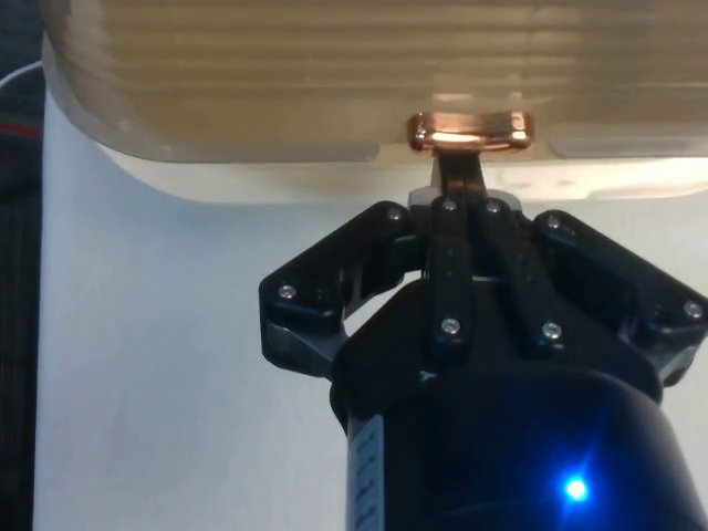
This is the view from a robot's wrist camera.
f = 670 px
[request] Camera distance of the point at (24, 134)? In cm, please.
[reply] Around 121.9 cm
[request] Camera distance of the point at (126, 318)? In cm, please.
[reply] Around 50.3 cm
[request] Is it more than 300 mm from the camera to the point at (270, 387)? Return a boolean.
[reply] True
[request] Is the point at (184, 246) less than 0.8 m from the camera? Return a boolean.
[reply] True
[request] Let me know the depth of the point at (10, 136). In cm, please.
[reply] Around 122.1 cm
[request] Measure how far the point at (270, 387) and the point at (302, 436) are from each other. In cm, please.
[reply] Around 4.8 cm
